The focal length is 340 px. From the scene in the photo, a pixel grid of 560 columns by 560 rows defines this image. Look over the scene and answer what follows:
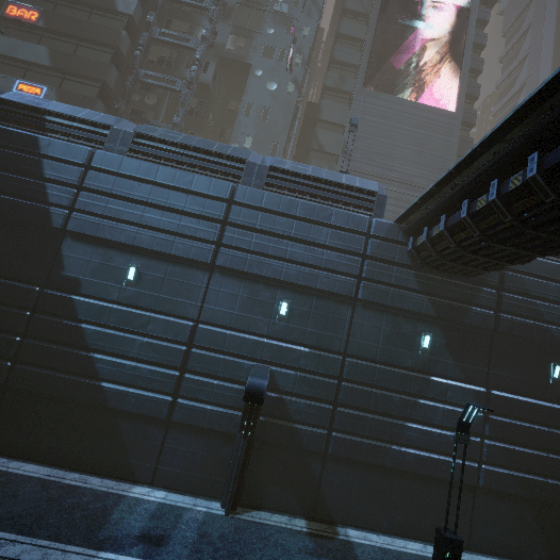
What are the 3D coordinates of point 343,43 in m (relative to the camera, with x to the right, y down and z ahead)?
(6.25, -23.19, 32.05)

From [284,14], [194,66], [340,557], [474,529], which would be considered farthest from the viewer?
[284,14]

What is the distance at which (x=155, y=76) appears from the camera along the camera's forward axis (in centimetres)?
2696

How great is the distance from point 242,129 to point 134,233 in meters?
18.2

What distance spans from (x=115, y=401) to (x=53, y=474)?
282cm

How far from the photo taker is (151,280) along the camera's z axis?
14.0 m

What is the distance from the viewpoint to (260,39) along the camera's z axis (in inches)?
1168

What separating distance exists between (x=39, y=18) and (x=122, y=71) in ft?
20.2

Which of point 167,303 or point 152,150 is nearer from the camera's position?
point 167,303

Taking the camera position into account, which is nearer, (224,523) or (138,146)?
(224,523)

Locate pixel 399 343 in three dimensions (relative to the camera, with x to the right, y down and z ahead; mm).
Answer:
(4949, 2579, 13756)

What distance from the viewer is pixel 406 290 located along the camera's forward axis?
46.2 ft

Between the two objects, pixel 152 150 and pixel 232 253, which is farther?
pixel 152 150

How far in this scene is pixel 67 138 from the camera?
49.4 ft

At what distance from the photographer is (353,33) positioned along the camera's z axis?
3167cm

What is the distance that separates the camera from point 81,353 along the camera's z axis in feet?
43.8

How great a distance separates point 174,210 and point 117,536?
10.8 metres

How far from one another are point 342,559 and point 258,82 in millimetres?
31816

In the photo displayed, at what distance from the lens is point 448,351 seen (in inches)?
541

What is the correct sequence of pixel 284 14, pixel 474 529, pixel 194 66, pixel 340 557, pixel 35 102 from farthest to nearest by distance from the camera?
1. pixel 284 14
2. pixel 194 66
3. pixel 35 102
4. pixel 474 529
5. pixel 340 557

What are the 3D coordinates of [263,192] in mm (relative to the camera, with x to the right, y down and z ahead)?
(-656, -3744, 14384)

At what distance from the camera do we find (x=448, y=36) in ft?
128

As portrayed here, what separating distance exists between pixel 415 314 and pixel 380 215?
456 centimetres
